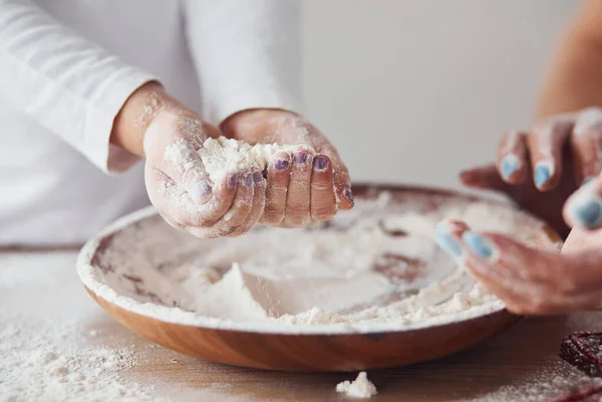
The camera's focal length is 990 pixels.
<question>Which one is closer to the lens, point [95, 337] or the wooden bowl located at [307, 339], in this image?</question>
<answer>the wooden bowl located at [307, 339]</answer>
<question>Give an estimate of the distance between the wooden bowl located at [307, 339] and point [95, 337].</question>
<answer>10.3 inches</answer>
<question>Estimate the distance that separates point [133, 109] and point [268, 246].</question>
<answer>10.7 inches</answer>
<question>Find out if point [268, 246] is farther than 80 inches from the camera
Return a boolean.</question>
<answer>false</answer>
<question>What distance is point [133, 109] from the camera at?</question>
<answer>39.3 inches</answer>
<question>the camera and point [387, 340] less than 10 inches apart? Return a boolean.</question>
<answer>false</answer>
